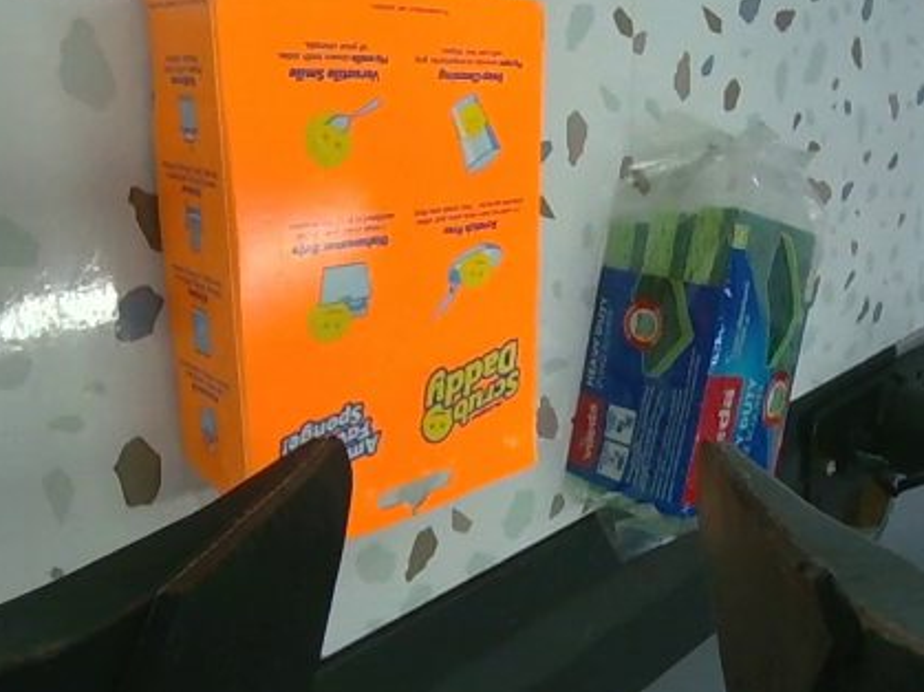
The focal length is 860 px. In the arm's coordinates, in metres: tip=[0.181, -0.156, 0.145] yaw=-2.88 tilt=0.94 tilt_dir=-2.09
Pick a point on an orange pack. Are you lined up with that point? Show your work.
Orange pack: at (349, 131)
Going straight down, the gripper lands at: (265, 343)
Error right in the image ~ 0.025 m
Error up in the image ~ 0.051 m
Image right, in the arm's axes = (cos(yaw), sin(yaw)) = (cos(-2.88), sin(-2.88)) = (-0.966, -0.259)
Image up, in the arm's axes = (-sin(yaw), cos(yaw)) = (0.259, -0.966)
Move = error right * image right + error up * image up = 0.025 * (-0.966, -0.259) + 0.051 * (0.259, -0.966) = (-0.011, -0.056) m
Goal = tip + move = (0.181, -0.156) + (-0.011, -0.056) = (0.170, -0.212) m
Distance to move = sqrt((-0.011)**2 + (-0.056)**2) = 0.057 m
Lined up (within 0.02 m)? 0.057 >= 0.02, so no
